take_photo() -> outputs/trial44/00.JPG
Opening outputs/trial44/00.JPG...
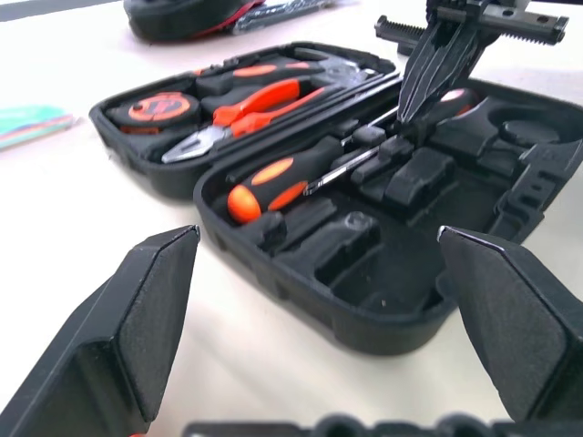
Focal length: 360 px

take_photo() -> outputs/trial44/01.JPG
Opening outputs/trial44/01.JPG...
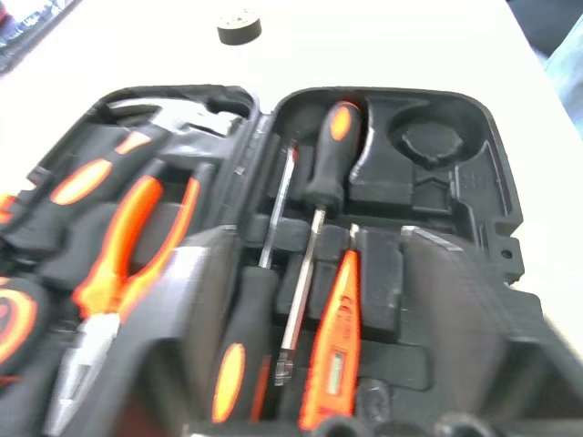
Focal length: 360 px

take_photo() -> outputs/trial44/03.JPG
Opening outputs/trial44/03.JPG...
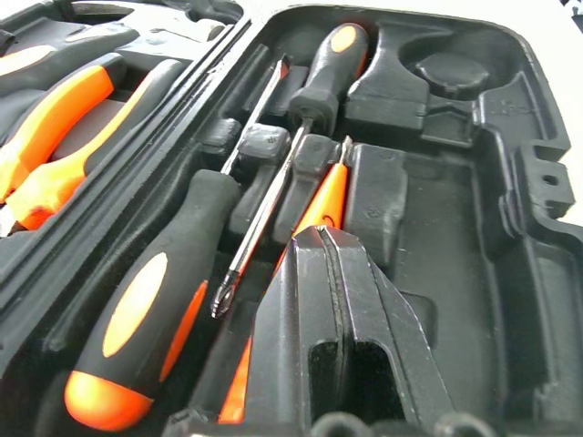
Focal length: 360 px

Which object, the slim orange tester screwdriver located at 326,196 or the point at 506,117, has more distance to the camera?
the point at 506,117
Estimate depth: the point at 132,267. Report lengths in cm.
roughly 10.7 cm
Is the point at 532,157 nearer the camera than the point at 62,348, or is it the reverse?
the point at 62,348
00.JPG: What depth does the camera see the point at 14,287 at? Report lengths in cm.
roughly 17.2 cm
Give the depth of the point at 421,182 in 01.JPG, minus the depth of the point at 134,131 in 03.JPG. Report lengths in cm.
7.1 cm
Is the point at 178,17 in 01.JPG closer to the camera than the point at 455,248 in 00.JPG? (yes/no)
no
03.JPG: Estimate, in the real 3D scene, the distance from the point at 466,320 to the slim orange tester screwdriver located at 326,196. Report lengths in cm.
roughly 5.9 cm
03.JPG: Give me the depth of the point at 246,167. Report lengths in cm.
roughly 14.1 cm
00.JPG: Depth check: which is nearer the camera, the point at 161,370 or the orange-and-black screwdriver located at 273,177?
the point at 161,370
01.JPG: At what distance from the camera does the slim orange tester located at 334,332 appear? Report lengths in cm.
roughly 15.1 cm
